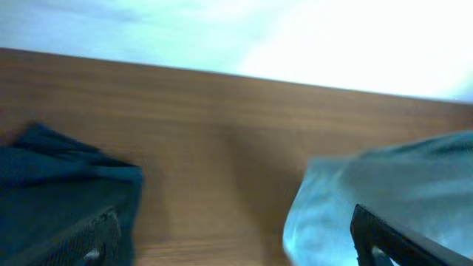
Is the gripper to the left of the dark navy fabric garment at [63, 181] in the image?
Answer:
no
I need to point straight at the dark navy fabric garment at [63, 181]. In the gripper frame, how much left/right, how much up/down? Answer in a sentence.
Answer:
Shift 27.1 centimetres left and 15.7 centimetres down.
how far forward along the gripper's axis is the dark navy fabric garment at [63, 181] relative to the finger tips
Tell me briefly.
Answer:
Approximately 22.7 centimetres.
